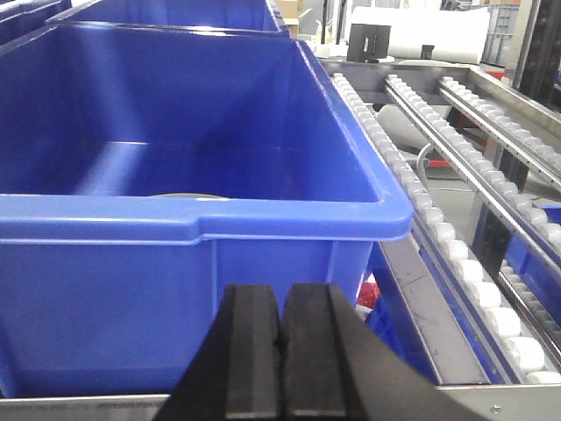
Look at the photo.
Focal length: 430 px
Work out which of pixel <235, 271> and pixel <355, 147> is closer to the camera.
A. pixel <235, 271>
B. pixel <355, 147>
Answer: A
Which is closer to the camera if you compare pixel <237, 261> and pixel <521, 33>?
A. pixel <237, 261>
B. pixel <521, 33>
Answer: A
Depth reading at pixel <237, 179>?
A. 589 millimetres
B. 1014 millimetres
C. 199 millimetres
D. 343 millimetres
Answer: A
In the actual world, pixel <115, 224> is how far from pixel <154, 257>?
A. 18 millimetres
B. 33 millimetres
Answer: B
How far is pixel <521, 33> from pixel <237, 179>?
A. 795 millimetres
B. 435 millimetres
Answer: A
